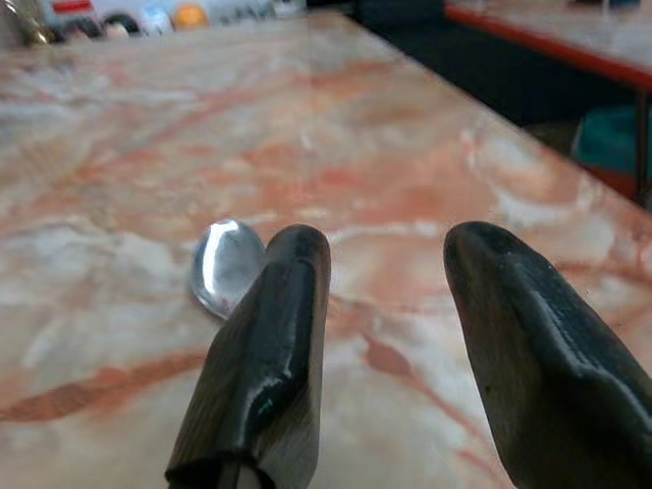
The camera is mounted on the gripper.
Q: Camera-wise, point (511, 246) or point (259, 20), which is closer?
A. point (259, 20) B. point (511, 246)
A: B
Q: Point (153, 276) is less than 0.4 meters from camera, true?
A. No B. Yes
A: B
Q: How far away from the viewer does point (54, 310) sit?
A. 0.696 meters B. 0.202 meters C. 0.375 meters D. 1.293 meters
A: B
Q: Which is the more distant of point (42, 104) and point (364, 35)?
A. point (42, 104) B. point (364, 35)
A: B
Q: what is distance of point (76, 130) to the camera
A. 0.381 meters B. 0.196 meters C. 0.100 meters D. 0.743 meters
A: A
